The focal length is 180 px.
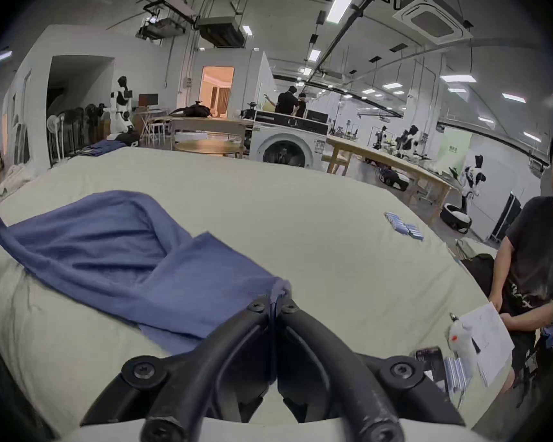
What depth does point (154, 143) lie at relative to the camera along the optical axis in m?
3.288

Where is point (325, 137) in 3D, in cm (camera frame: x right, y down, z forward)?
(38.3, -64.8, 130.2)

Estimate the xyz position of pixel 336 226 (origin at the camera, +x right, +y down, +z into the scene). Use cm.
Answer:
(16.4, 1.5, 48.5)

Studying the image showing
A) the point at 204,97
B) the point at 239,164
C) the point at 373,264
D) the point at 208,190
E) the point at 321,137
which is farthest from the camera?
the point at 204,97

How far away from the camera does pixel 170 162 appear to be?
0.717m

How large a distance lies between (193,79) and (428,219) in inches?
297.50

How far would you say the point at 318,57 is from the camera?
16.407 feet

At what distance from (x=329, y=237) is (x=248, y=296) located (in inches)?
11.51

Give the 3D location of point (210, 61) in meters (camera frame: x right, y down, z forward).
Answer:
(-2.174, -5.291, 4.259)

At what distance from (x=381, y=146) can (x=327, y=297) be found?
679.1cm

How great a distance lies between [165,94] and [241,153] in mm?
5246

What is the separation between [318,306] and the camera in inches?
10.27

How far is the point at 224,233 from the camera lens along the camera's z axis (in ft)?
1.212

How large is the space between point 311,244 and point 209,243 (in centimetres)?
21.5

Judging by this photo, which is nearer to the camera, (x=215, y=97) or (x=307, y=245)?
(x=307, y=245)

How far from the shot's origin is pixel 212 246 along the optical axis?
0.303 m

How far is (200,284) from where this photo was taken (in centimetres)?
23.4

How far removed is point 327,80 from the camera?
21.158 ft

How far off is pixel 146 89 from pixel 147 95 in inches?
20.85

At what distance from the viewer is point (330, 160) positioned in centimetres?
149.9

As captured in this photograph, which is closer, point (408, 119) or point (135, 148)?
point (135, 148)

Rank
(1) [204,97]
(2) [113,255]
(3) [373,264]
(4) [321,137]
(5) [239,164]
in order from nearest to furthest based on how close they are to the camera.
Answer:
1. (2) [113,255]
2. (3) [373,264]
3. (5) [239,164]
4. (4) [321,137]
5. (1) [204,97]

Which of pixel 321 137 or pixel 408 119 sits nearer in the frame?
pixel 321 137
